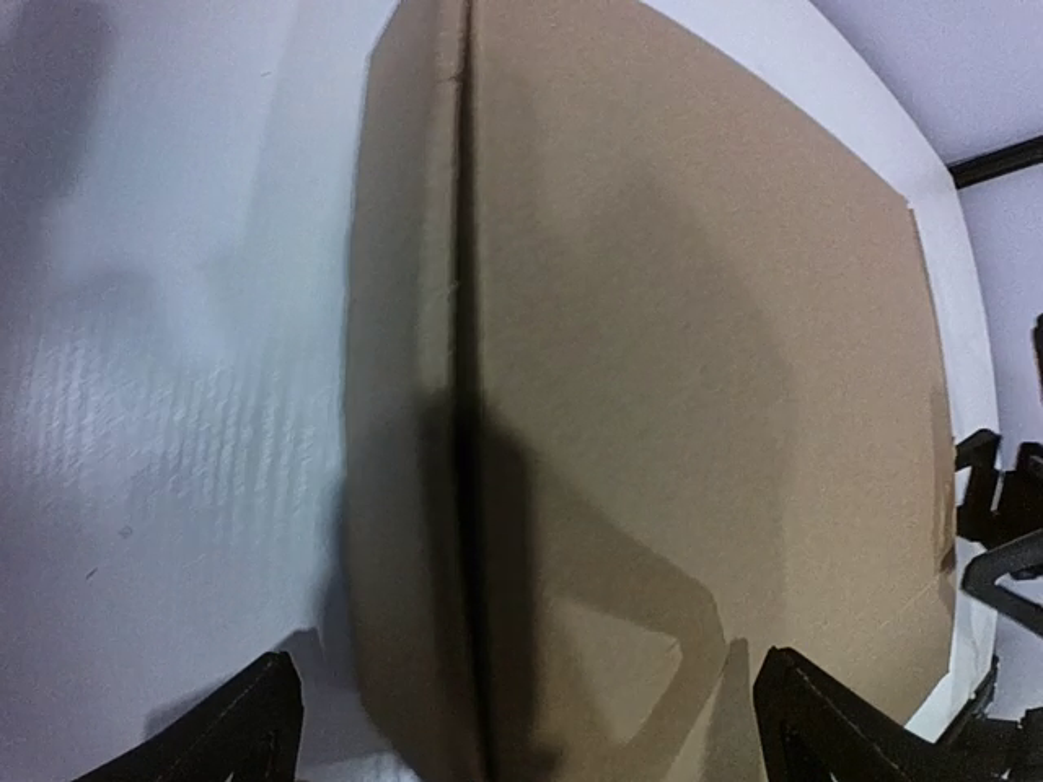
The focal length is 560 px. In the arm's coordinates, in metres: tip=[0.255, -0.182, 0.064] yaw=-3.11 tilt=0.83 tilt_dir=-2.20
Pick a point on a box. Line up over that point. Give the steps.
Box: pixel (649, 443)
Where the gripper would land: (521, 689)
Offset right in the picture ≈ 0.019 m
Offset up in the picture ≈ 0.044 m
Picture right, in the arm's axes = (cos(yaw), sin(yaw)) = (cos(-3.11), sin(-3.11)) = (-1.000, -0.032)
Picture up, in the arm's axes = (-sin(yaw), cos(yaw)) = (0.032, -1.000)
Move = offset right · picture right + offset up · picture up = 0.019 · (-1.000, -0.032) + 0.044 · (0.032, -1.000) = (-0.018, -0.045) m
New position = tip + move = (0.255, -0.182) + (-0.018, -0.045) = (0.237, -0.227) m
Distance to move = √((-0.018)² + (-0.045)²) = 0.048 m
Already lined up (within 0.02 m)? 0.048 ≥ 0.02, so no
